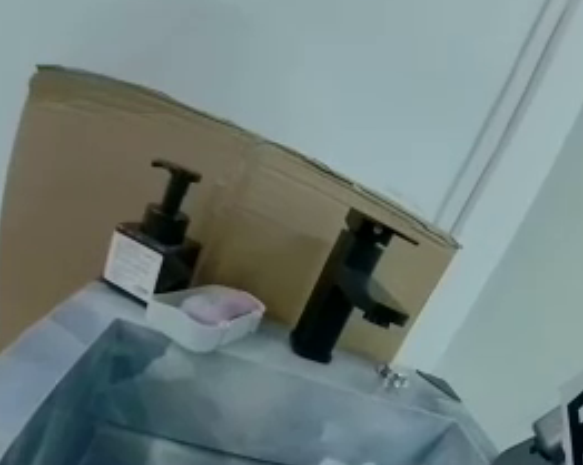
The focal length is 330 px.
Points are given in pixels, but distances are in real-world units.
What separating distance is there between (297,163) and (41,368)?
1.110 ft

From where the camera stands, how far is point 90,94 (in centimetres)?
40.8

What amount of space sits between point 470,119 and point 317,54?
22.8 centimetres

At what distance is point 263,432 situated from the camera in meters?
0.323

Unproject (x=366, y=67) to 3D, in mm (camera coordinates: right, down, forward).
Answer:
(90, -220, 446)

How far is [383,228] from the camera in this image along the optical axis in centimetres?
31.9

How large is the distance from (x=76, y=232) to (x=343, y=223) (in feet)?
1.130

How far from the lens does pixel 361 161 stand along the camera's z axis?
18.19 inches

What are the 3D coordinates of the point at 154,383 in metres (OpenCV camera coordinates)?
(-0.142, 0.142, 0.306)

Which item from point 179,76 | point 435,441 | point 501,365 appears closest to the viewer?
point 435,441

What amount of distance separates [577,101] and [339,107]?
38.3cm

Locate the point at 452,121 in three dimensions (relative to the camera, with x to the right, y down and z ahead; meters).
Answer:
(0.219, -0.169, 0.463)

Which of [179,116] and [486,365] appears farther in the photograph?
[486,365]

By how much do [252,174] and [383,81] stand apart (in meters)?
0.212

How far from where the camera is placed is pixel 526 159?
45.4 cm

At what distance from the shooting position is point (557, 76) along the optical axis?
439 mm

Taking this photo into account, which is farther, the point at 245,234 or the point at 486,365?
the point at 486,365

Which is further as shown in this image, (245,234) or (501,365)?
(501,365)

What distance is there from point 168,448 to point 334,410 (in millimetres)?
192

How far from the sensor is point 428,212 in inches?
18.85

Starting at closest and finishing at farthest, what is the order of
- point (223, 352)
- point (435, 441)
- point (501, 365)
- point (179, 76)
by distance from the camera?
1. point (223, 352)
2. point (435, 441)
3. point (179, 76)
4. point (501, 365)

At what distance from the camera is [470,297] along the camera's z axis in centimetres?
48.0

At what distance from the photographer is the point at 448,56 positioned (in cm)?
45.0
